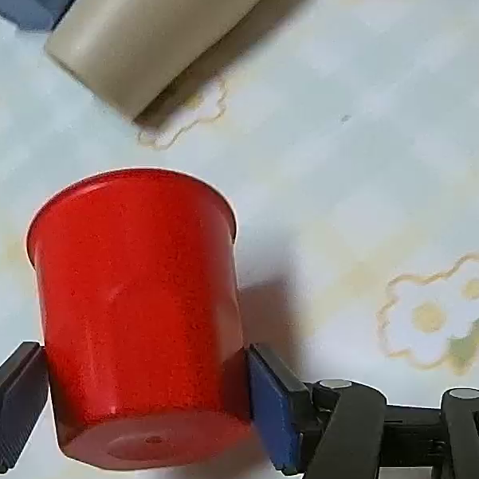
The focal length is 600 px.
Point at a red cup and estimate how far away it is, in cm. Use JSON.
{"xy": [140, 313], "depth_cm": 12.4}
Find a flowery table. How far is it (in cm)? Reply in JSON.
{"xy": [373, 170], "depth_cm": 20.7}
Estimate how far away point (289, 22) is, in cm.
25.9
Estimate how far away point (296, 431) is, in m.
0.098
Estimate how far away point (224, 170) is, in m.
0.236
